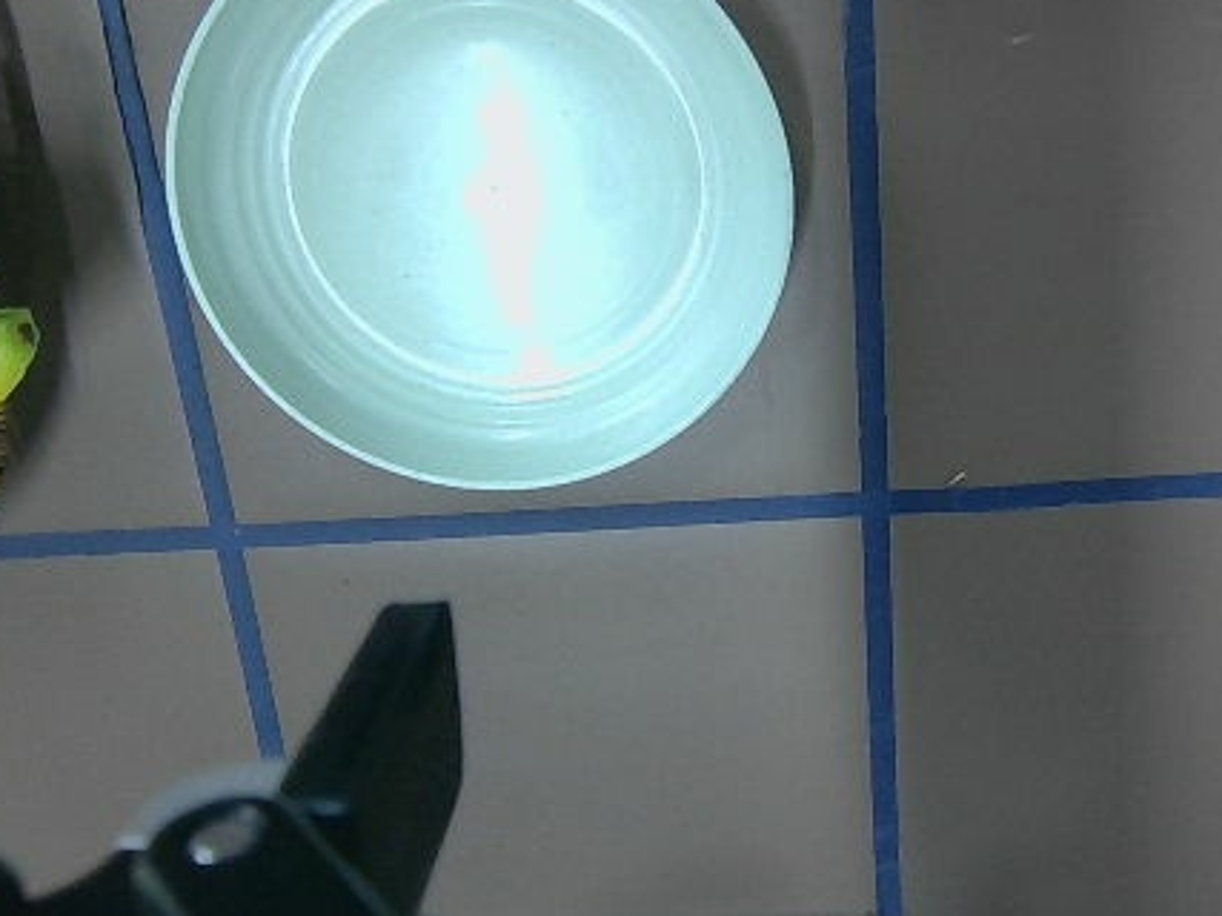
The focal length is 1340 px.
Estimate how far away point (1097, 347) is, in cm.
46.2
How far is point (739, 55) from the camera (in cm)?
40.7
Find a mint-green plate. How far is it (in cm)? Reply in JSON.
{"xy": [482, 158], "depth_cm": 43.5}
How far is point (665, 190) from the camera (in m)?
0.44
